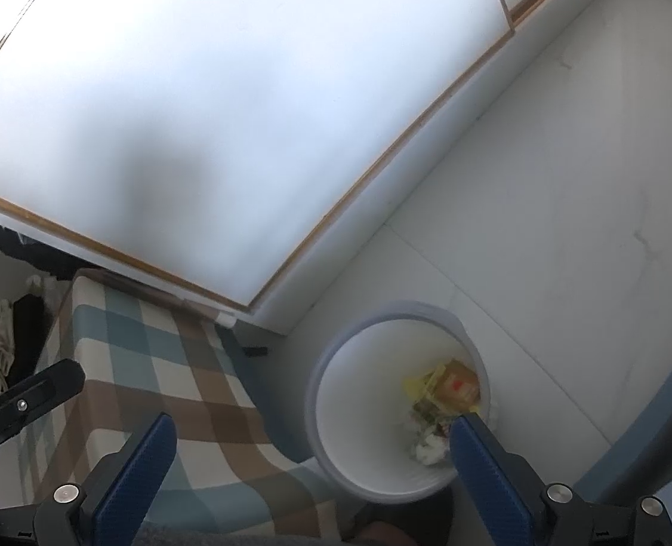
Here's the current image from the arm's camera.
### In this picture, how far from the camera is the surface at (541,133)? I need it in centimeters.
58.0 cm.

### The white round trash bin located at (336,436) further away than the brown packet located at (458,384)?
No.

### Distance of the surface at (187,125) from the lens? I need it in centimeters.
39.4 cm.

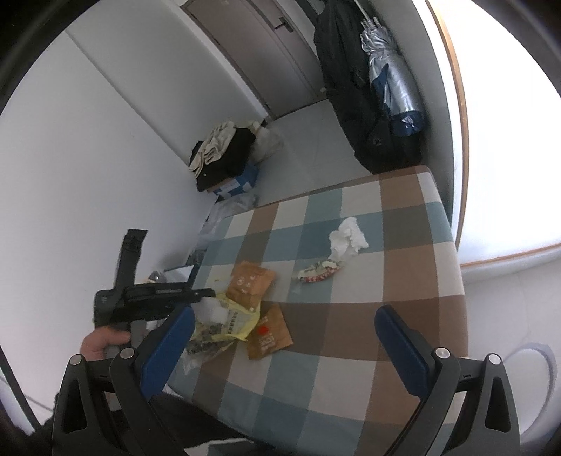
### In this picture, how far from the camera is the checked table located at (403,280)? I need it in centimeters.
20.7 cm.

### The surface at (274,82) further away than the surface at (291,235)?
Yes.

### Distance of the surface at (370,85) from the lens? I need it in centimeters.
27.6 cm.

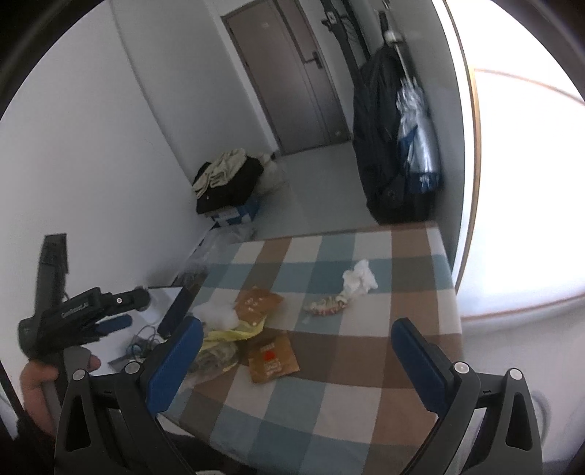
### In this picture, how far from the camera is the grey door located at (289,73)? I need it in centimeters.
181.6 cm.

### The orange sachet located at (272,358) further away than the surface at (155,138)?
No.

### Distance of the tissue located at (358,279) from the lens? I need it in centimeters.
29.4 cm.

